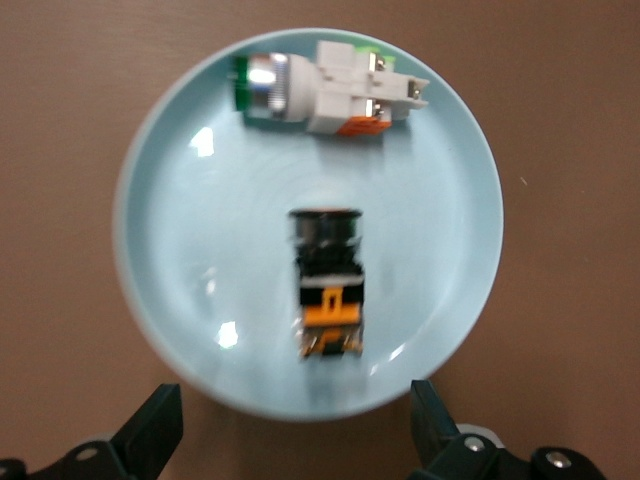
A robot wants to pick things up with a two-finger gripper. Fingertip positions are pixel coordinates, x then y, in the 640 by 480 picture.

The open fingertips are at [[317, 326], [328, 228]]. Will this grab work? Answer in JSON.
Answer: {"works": false, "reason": "too_narrow"}

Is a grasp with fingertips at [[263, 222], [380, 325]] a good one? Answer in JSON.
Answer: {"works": true}

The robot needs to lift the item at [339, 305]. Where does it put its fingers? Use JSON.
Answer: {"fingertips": [[270, 281], [374, 275]]}

